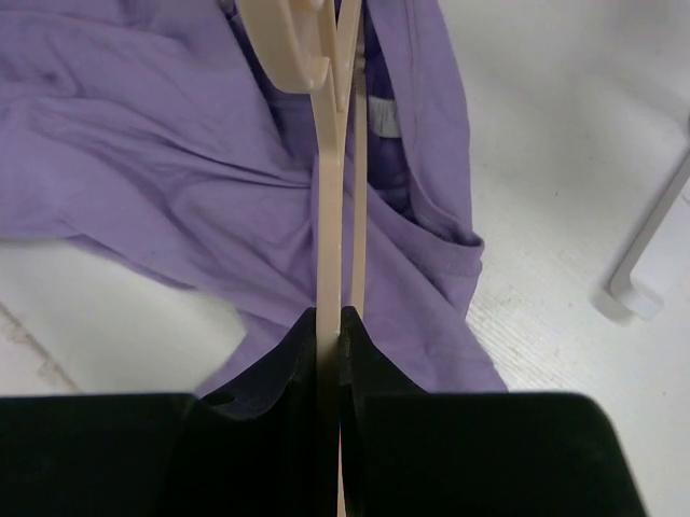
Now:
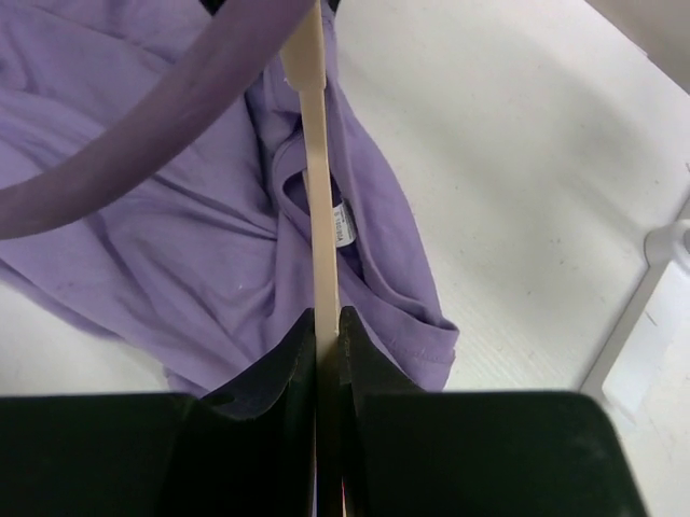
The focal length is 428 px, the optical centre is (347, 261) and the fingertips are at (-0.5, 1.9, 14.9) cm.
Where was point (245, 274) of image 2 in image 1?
[285, 219]
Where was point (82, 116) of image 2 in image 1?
[126, 110]
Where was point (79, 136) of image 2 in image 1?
[127, 128]
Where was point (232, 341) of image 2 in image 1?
[286, 279]
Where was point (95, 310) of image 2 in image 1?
[174, 271]
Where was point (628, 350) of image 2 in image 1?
[659, 237]
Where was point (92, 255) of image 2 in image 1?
[162, 227]
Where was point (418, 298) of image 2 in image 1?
[454, 214]
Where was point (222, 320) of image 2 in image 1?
[274, 262]
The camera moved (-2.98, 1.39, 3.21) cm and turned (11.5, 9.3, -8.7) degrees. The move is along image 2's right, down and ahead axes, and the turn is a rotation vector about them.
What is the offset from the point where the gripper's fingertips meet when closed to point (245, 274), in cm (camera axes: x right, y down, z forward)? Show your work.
Match in image 1: (285, 219)
Lens distortion: small
With the camera's turn undone = (285, 219) rotated by (-11.5, -9.3, 8.7) degrees = (213, 290)
Shift in x = 213 - 245 = -32 px
Pixels from centre = 213 - 347 = -134 px
Depth = (focal length * move right - pixels from centre * move ahead) / shift = (428 * (-2.98) - (-134) * 3.21) / (-32) = (-1275.44 - (-430.14)) / (-32) = -845.3 / (-32) = 26.4 cm
Right of the camera = (x - centre x) * depth / focal length = (245 - 347) * 26.4 / 428 = -6.3 cm
Down from the camera = (y - centre y) * depth / focal length = (274 - 261) * 26.4 / 428 = 0.8 cm
From the fingertips = (right, down, depth) - fingertips = (-6.3, 0.8, 26.4) - (-0.5, 1.9, 14.9) = (-5.8, -1.1, 11.5) cm
Between the fingers? no
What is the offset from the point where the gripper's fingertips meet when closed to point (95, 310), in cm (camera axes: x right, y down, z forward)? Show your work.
Match in image 1: (174, 271)
Lens distortion: small
With the camera's turn undone = (174, 271) rotated by (-11.5, -9.3, 8.7) degrees = (76, 328)
Shift in x = 76 - 95 = -19 px
Pixels from centre = 76 - 347 = -271 px
Depth = (focal length * move right - pixels from centre * move ahead) / shift = (428 * (-2.98) - (-271) * 3.21) / (-19) = (-1275.44 - (-869.91)) / (-19) = -405.53 / (-19) = 21.3 cm
Right of the camera: about -12.7 cm
Down from the camera: about 2.5 cm
From the fingertips = (right, down, depth) - fingertips = (-12.7, 2.5, 21.3) - (-0.5, 1.9, 14.9) = (-12.2, 0.6, 6.4) cm
Between the fingers? no
